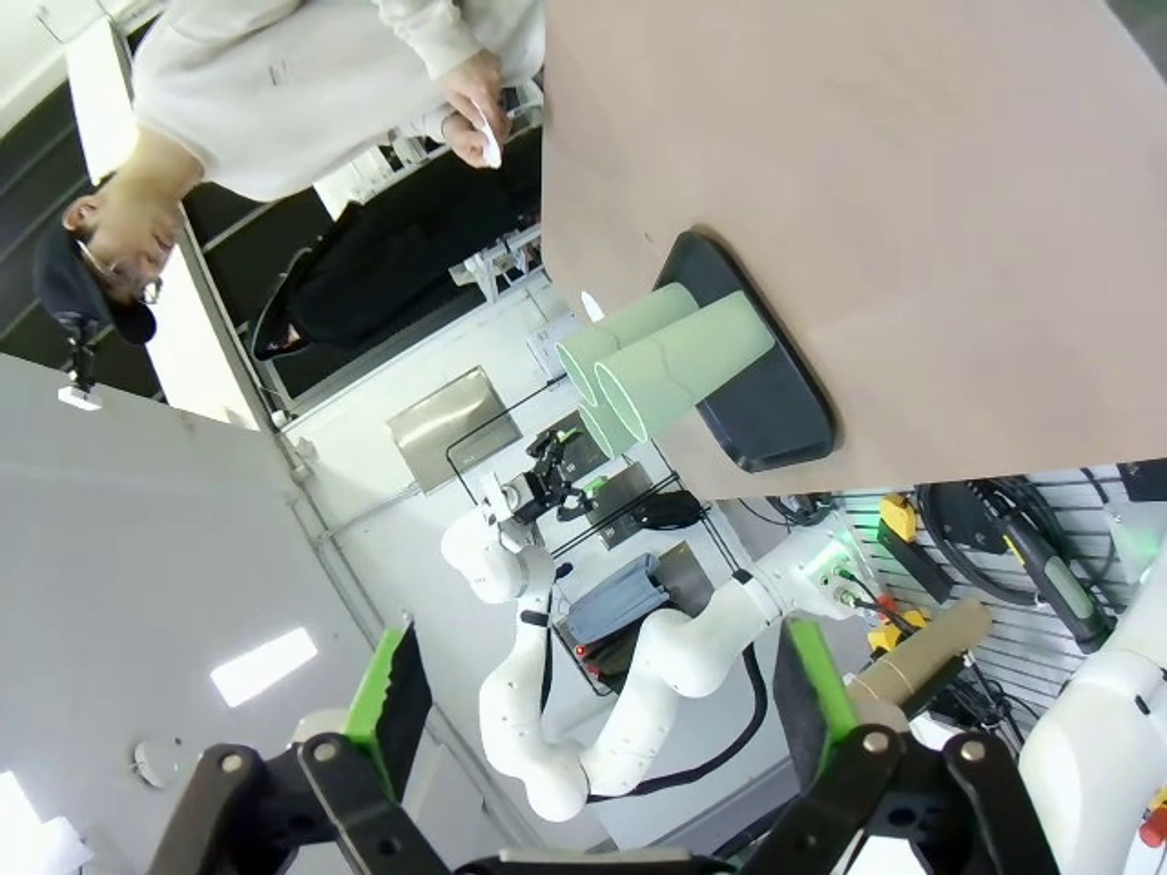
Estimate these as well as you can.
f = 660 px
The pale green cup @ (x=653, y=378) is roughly 7 centimeters across.
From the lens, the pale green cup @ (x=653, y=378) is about 57 centimeters away.
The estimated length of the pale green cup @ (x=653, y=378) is 16 centimeters.
